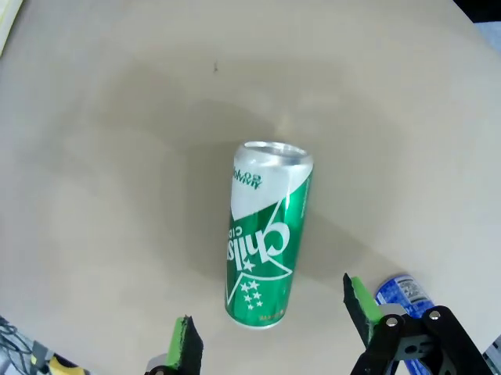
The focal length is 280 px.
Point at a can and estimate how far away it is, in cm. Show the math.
Location: (266, 234)
Edge pixels: (228, 231), (301, 238)
Size in the image = sqrt((301 - 228)**2 + (238 - 231)**2) = 73 px
Physical size ~ 5.0 cm
Distance = focal length * physical size / size in the image = 280 * 5.0 / 73 = 19.2 cm
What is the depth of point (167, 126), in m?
0.196
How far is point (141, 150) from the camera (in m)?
0.201
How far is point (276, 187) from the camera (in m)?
0.168
